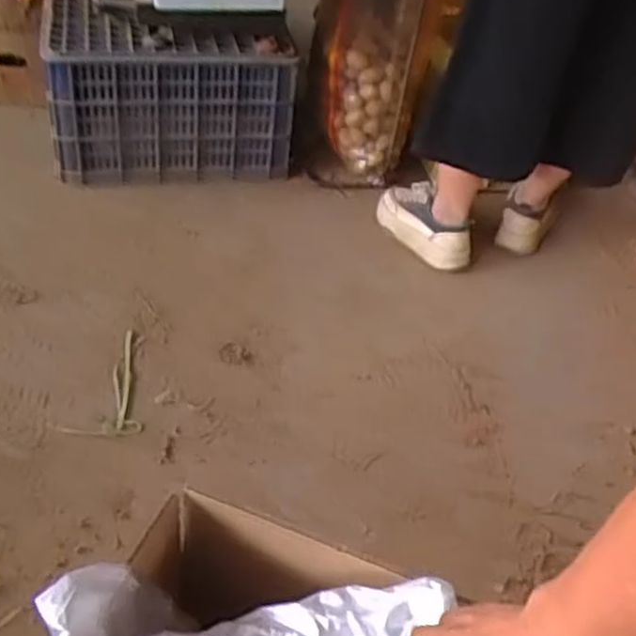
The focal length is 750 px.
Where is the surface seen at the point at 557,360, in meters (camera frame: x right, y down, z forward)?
(0.441, 0.078, 1.386)

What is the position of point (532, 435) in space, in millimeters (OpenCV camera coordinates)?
(354, 194, 1243)

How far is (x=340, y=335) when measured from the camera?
4.378 ft

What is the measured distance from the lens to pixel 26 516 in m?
1.020

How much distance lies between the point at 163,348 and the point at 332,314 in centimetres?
30.9

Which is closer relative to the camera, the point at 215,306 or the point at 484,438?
the point at 484,438

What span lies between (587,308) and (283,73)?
781mm

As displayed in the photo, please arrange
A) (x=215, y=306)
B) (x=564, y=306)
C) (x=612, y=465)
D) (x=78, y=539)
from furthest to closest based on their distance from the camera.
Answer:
(x=564, y=306), (x=215, y=306), (x=612, y=465), (x=78, y=539)

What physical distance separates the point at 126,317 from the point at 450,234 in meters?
0.627

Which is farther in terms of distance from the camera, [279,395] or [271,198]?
[271,198]

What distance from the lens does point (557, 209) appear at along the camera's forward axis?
1.618 metres

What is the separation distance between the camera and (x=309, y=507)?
3.544 ft

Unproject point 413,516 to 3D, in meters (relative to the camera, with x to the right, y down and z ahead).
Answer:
(0.140, 0.289, 1.096)

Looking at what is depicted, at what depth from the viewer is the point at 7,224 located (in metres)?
1.418

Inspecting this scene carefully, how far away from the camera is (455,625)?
20.89 inches

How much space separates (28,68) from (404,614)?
1.561 meters

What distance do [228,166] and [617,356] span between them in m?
0.885

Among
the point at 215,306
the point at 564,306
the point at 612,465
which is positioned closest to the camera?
the point at 612,465

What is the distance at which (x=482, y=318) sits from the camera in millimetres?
1429

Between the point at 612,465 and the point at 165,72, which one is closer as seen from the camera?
the point at 612,465

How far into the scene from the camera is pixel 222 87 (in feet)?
4.910

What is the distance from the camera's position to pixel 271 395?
4.028ft

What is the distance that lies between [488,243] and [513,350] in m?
0.306
